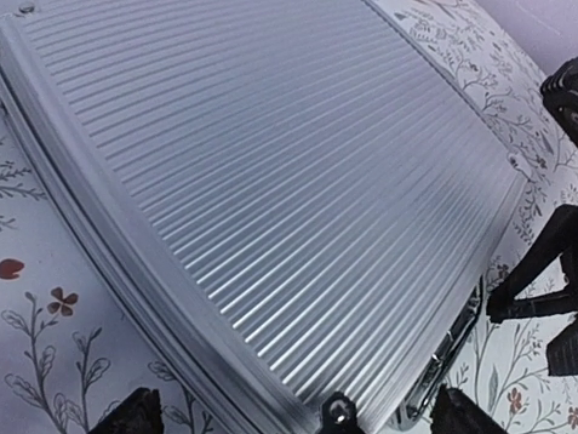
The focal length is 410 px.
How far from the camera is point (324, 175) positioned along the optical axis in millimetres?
140

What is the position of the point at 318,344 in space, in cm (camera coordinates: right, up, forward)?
(0.8, -3.5, 11.0)

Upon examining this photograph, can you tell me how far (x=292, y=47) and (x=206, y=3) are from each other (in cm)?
4.3

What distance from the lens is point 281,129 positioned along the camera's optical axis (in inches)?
5.61

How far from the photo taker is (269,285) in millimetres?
113

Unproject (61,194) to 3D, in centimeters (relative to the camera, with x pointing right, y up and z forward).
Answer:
(-8.0, 0.7, 13.0)

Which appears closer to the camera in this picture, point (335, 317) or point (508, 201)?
point (335, 317)

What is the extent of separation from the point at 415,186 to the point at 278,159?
5.8 cm

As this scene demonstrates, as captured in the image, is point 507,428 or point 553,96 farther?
point 507,428

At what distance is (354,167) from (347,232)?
28 millimetres

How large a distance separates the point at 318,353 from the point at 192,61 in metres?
0.11

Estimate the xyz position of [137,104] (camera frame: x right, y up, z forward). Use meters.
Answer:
(-0.048, 0.035, 0.123)

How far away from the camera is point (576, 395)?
0.756 feet

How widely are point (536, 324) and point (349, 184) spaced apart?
0.20 metres

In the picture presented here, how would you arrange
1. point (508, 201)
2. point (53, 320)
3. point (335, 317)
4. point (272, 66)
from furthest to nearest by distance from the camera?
point (508, 201) → point (272, 66) → point (53, 320) → point (335, 317)

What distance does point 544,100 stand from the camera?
6.54 inches

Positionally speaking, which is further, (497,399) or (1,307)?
(497,399)

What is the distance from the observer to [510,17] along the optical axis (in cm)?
56.6

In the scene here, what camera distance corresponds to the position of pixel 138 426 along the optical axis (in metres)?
0.08

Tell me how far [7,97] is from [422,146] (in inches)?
6.92

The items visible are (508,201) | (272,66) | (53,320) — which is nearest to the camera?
(53,320)

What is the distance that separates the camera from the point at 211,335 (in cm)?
10.0

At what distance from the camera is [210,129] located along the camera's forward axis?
0.13 meters
